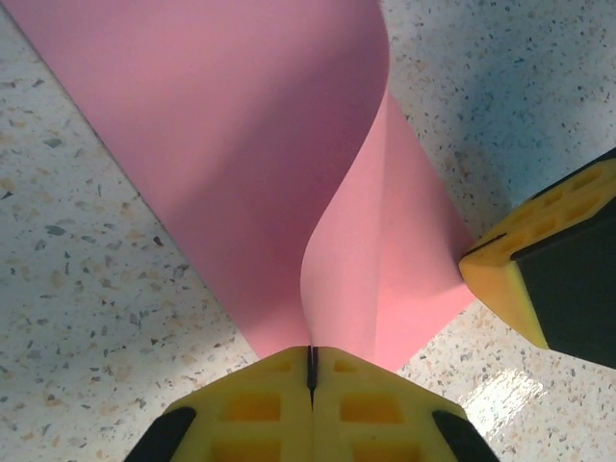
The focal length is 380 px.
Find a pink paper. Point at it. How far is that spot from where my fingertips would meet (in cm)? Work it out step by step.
Where the fingertips would meet: at (312, 368), depth ≈ 9.3 cm
Pink paper: at (251, 117), depth ≈ 13.0 cm
Ahead = object depth − fingertip depth = 13.0 − 9.3 = 3.7 cm
Right of the fingertips ≈ -2.1 cm
Down from the fingertips ≈ -7.3 cm
Total distance = √(ahead² + right² + down²) = √(3.7² + (-2.1)² + (-7.3)²) = 8.4 cm
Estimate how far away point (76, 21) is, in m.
0.113
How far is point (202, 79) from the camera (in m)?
0.125
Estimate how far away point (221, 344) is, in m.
0.129
